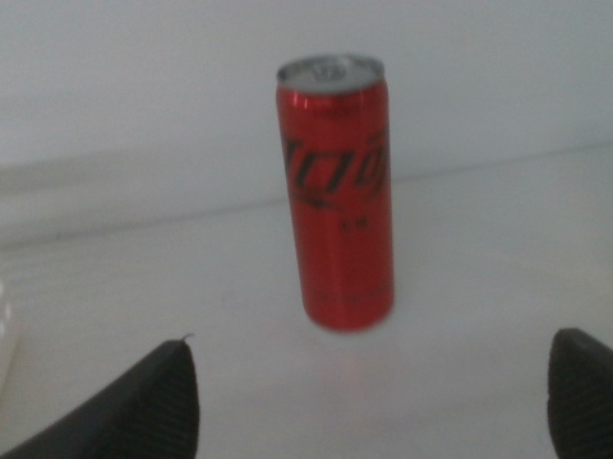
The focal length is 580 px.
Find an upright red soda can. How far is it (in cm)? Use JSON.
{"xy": [336, 191], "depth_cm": 27.9}
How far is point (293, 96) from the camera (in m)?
0.261
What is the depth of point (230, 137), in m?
0.458
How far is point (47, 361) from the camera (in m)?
0.331
